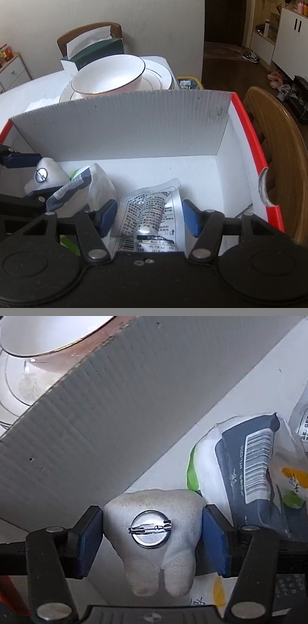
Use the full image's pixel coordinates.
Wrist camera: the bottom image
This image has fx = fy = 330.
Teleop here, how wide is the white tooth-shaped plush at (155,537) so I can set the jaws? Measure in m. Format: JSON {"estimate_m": 0.040}
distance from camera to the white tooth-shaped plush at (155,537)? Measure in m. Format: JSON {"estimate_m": 0.143}
